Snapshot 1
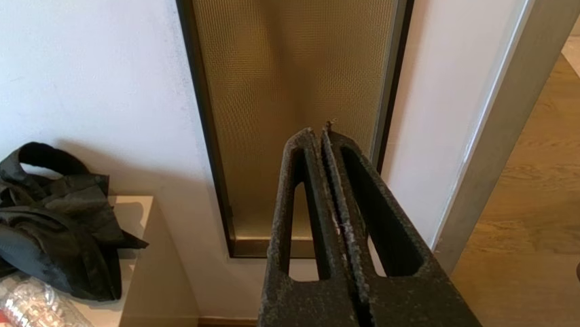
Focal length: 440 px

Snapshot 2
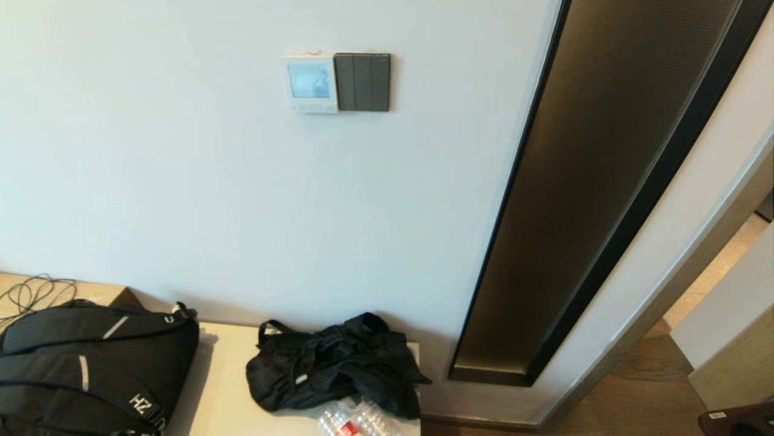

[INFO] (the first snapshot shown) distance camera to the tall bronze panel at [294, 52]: 54.6 cm.
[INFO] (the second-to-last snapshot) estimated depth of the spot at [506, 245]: 139.3 cm.
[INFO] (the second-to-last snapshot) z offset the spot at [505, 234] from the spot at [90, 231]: 77.2 cm.
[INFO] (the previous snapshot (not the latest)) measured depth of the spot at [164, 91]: 61.5 cm.
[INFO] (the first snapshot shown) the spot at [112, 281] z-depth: 66.8 cm.
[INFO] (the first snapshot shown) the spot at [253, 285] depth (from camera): 102.1 cm.
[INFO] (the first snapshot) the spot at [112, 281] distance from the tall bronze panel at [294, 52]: 44.6 cm.
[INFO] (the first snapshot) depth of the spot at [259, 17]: 51.3 cm.
